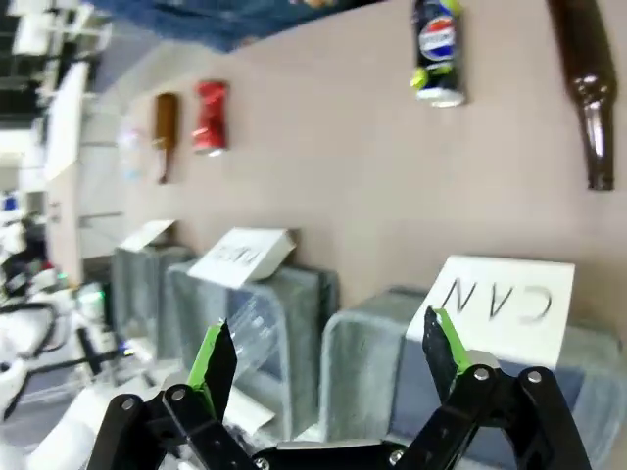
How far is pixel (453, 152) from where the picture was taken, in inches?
Approximately 13.5 inches.
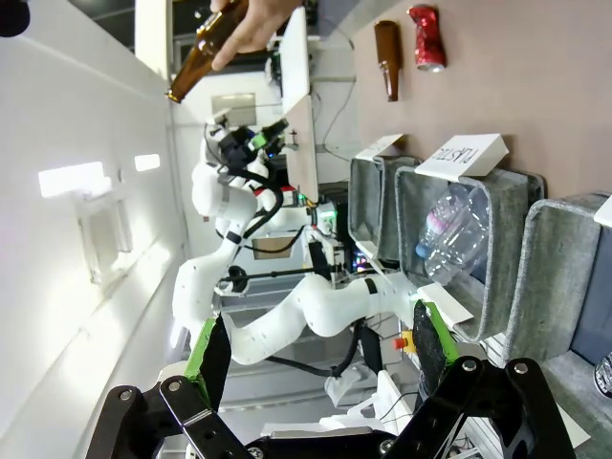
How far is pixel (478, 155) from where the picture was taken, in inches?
Approximately 16.6 inches.
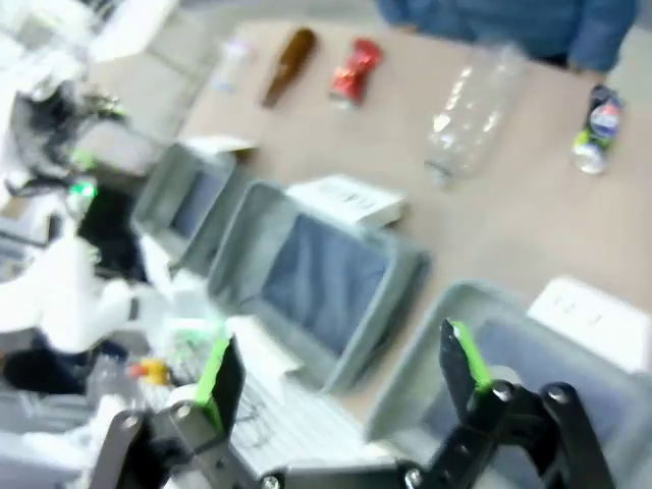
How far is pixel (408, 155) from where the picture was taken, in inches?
Approximately 21.0 inches.
